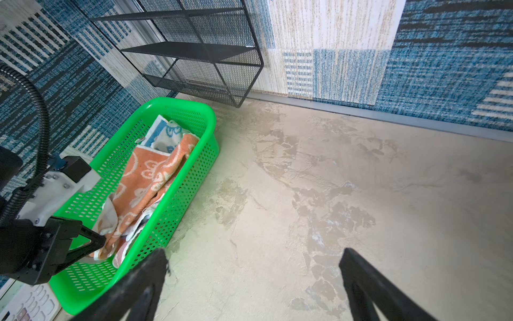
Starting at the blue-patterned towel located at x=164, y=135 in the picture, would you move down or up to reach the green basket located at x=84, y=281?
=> Down
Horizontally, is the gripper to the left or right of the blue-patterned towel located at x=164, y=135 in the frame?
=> Right
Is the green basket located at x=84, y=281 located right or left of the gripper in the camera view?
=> Left
